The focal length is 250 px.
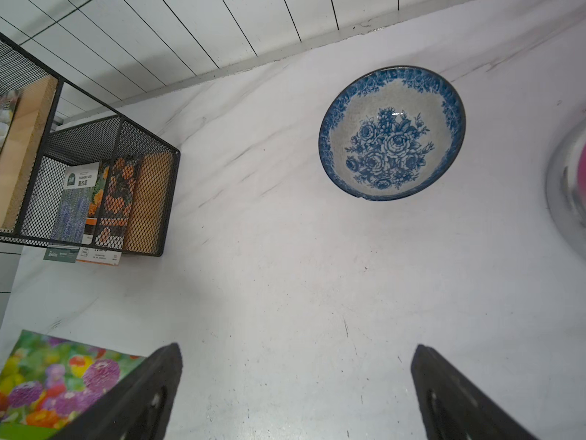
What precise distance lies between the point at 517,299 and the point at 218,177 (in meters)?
0.356

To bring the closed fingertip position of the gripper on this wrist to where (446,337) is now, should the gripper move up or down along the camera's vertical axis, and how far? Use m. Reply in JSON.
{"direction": "down", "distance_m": 0.045}

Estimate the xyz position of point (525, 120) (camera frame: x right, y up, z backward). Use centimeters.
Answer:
(21.4, 8.5, -22.0)

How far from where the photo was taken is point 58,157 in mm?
512

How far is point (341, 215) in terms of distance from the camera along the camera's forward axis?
274 mm

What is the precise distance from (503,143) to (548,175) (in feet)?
0.140

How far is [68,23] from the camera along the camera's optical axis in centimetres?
39.6

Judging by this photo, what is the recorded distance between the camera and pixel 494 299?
0.203 m

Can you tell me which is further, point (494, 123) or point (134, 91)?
point (134, 91)

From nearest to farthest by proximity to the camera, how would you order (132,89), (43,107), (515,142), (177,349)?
(177,349)
(515,142)
(43,107)
(132,89)

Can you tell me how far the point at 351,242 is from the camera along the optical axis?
0.862 feet

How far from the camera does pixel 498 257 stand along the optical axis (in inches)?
8.18

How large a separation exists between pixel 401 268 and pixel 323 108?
0.666 feet

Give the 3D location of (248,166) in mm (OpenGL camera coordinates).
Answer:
(-61, 69, -343)

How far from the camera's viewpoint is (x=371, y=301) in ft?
0.795

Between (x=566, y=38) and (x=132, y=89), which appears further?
(x=132, y=89)

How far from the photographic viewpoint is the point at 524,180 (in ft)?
0.693

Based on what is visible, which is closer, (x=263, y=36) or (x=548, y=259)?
(x=548, y=259)

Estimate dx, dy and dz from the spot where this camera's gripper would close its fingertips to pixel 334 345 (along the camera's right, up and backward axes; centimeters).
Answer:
(3.9, -6.7, -15.2)

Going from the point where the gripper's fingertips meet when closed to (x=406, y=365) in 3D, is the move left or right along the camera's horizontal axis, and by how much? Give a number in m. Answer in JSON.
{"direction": "right", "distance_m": 0.100}

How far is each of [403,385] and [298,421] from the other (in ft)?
0.363

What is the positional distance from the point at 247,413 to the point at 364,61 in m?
0.405

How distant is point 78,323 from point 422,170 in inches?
22.29

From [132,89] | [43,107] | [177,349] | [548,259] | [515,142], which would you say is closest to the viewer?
[177,349]

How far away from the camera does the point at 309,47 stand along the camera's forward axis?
1.200 feet

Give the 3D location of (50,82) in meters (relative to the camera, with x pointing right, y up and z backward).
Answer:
(-0.256, 0.135, -0.265)

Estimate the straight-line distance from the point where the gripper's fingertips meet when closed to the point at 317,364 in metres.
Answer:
0.179
